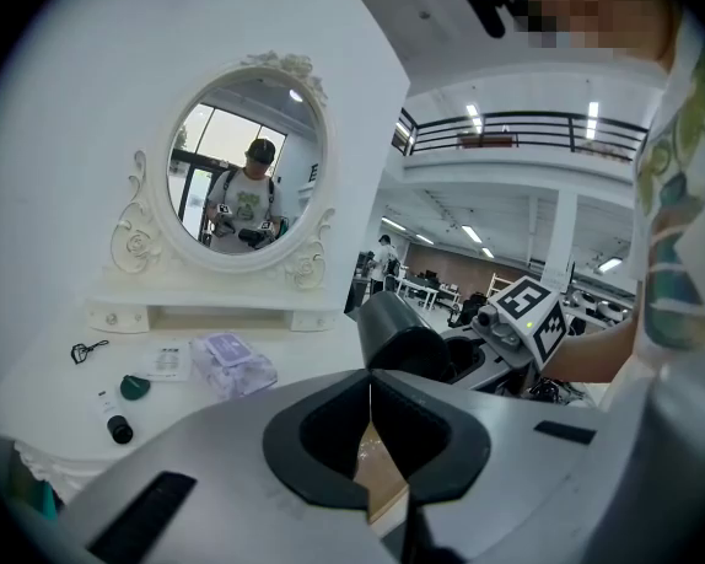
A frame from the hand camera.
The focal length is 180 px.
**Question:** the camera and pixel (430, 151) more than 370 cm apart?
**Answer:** no

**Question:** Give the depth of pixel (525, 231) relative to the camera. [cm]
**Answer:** about 293.4 cm

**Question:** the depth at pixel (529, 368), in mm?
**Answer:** about 134 mm

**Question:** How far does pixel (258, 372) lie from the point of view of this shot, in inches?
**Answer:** about 11.4 in

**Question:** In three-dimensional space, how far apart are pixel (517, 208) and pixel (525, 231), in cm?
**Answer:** about 103.8 cm

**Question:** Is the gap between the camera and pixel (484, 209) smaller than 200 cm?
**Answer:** no

